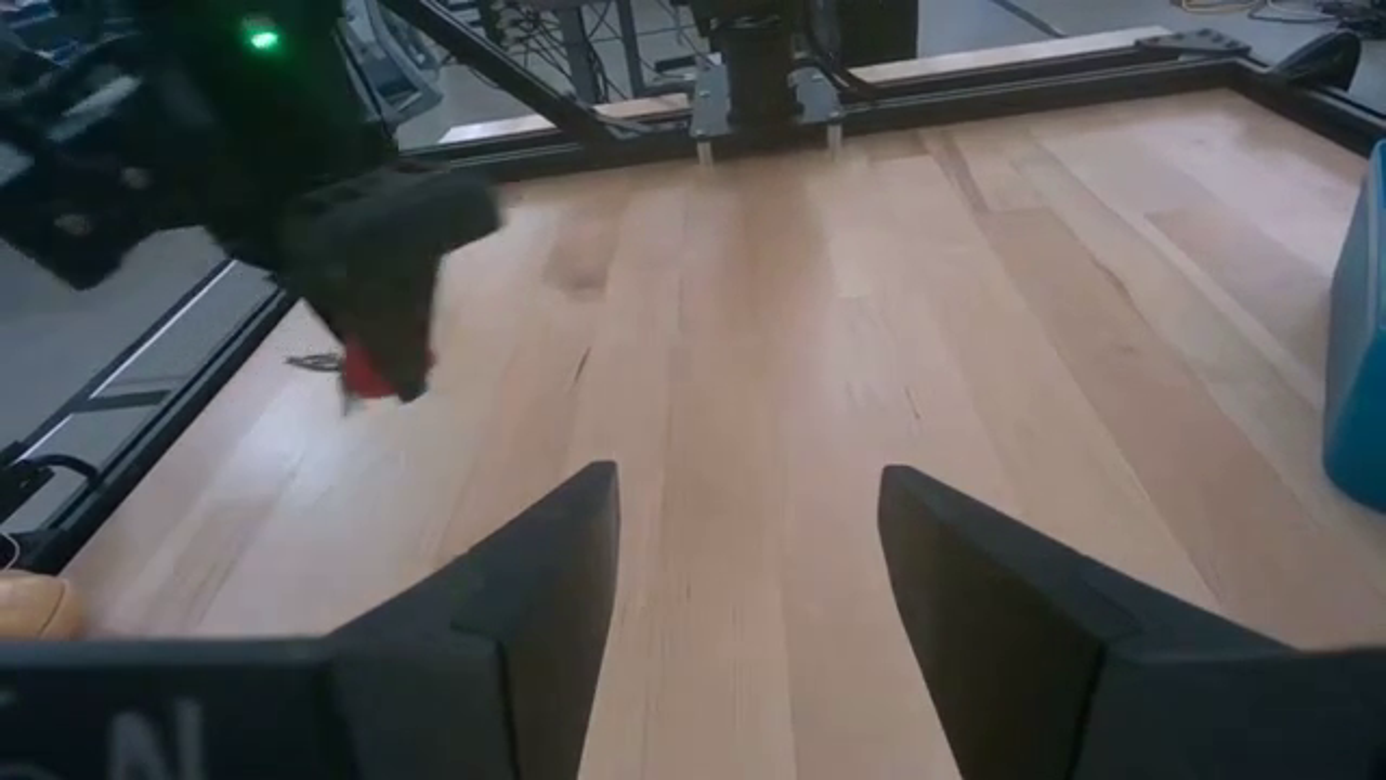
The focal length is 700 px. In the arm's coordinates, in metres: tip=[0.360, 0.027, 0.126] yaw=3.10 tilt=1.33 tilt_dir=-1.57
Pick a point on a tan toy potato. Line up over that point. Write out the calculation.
Tan toy potato: at (40, 607)
Where the gripper would land: below the picture
Error right in the picture: about -0.284 m
Error up in the picture: about 0.092 m
Picture right, in the arm's axes = (cos(yaw), sin(yaw)) = (cos(3.10), sin(3.10)) = (-0.999, 0.042)
Picture up, in the arm's axes = (-sin(yaw), cos(yaw)) = (-0.042, -0.999)
Move = error right * picture right + error up * picture up = -0.284 * (-0.999, 0.042) + 0.092 * (-0.042, -0.999) = (0.280, -0.104) m
New position = tip + move = (0.360, 0.027) + (0.280, -0.104) = (0.640, -0.077) m
Length of the move = sqrt(0.280^2 + (-0.104)^2) = 0.299 m
Already lined up (within 0.02 m)? 0.299 >= 0.02, so no
